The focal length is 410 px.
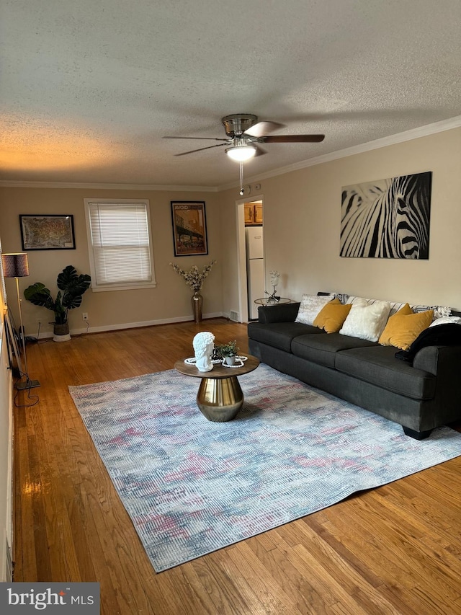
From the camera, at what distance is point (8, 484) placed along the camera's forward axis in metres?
2.37

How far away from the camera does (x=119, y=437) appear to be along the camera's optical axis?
3189mm

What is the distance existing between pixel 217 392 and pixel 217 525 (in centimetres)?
127

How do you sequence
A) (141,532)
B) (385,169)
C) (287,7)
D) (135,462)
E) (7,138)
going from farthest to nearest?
(385,169) > (7,138) > (135,462) > (141,532) > (287,7)

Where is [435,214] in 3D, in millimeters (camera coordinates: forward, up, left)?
(3877, 871, -1922)

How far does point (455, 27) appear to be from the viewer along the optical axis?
6.47ft

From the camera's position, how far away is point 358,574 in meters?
1.83

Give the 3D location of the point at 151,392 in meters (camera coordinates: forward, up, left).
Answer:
(4.14, -0.85, 0.79)

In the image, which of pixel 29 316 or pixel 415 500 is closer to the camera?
pixel 415 500

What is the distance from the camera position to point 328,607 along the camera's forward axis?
167 cm

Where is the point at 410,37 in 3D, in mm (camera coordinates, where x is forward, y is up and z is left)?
(2061, 1346, -899)

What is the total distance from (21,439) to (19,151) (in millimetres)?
2818

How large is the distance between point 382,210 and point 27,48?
3554mm

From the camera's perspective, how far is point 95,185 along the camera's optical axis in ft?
21.7

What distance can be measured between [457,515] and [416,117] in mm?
3052

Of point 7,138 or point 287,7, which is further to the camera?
point 7,138

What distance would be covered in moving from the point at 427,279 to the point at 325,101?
2011mm

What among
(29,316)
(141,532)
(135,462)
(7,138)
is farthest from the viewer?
(29,316)

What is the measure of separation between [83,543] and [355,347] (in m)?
2.64

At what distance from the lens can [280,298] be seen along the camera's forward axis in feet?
20.5

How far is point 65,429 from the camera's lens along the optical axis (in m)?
3.39

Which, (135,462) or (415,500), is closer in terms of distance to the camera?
(415,500)

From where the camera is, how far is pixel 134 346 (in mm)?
6023
